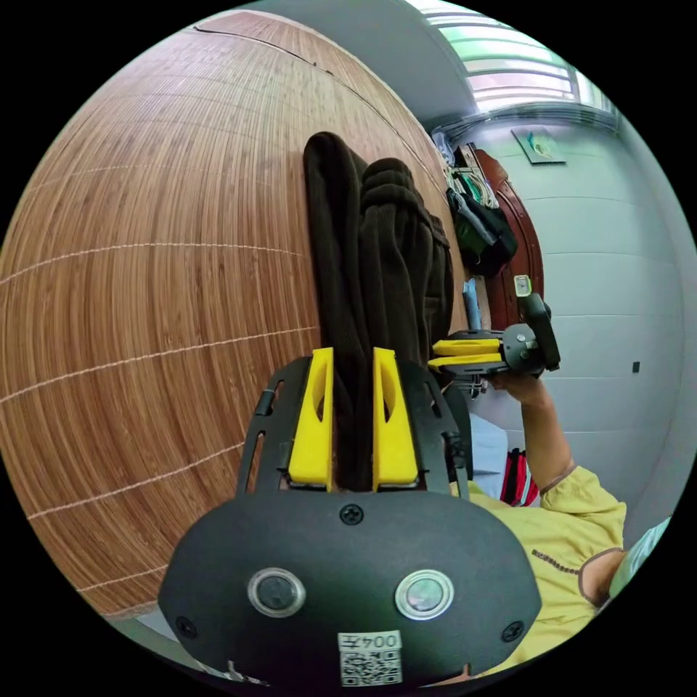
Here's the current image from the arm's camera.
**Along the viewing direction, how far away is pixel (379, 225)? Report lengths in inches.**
about 6.4 inches

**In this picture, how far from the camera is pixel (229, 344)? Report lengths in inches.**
about 4.6 inches

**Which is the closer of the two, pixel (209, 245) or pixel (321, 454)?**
pixel (321, 454)

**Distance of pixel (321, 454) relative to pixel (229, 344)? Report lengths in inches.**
about 3.7 inches

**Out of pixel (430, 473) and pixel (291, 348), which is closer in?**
pixel (430, 473)

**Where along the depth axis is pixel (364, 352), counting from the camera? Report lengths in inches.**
about 7.1 inches

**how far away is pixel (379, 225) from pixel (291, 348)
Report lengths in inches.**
about 5.2 inches

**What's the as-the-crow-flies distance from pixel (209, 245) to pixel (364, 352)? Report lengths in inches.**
about 5.8 inches

